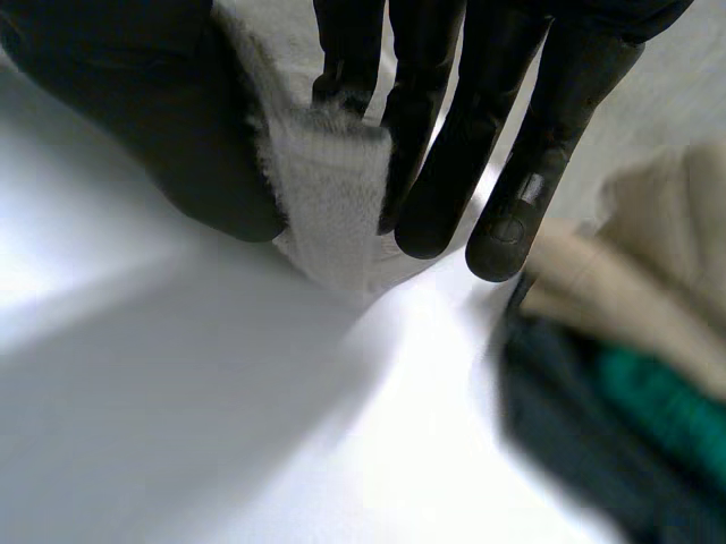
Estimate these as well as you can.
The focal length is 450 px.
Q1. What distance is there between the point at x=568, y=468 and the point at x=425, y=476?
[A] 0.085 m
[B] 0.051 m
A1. [A] 0.085 m

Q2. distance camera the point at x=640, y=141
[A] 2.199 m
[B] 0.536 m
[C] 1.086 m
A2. [B] 0.536 m

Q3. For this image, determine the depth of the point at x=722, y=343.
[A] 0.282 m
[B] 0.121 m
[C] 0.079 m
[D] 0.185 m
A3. [D] 0.185 m

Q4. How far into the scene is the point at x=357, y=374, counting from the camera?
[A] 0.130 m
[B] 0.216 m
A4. [B] 0.216 m

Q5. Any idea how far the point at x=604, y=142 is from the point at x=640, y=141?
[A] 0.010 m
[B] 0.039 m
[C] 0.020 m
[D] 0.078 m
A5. [B] 0.039 m

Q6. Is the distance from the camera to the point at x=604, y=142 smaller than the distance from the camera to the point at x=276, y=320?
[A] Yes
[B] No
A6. [B] No

